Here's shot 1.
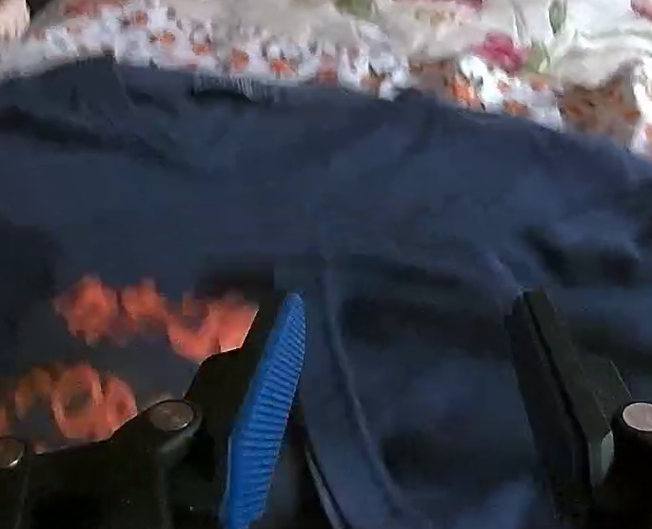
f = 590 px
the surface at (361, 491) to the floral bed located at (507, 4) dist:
32.9 inches
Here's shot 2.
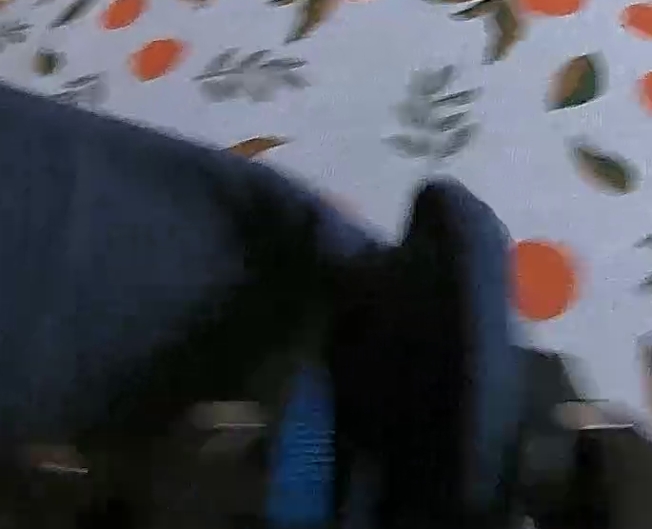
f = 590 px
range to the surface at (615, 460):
2.7 inches
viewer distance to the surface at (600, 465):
2.7 inches
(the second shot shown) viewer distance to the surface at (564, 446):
3.0 inches
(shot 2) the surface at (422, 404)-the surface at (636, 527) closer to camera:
the surface at (636, 527)
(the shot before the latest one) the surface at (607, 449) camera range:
2.8 inches
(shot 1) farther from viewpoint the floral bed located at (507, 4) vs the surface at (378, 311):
the floral bed located at (507, 4)
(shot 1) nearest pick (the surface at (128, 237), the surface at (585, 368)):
the surface at (585, 368)
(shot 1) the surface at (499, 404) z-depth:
7.6 inches
